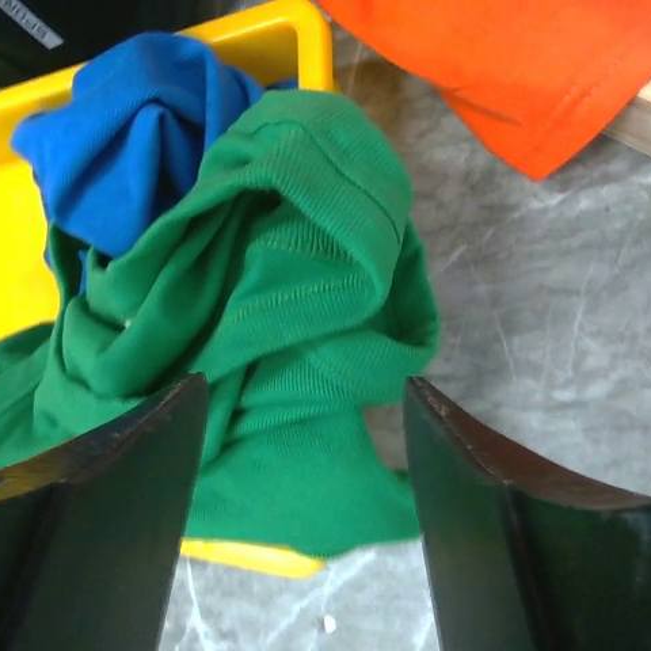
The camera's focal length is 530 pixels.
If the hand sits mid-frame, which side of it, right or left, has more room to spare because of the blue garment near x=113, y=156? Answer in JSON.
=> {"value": "right"}
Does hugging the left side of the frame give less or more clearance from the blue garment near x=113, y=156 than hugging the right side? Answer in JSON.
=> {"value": "less"}
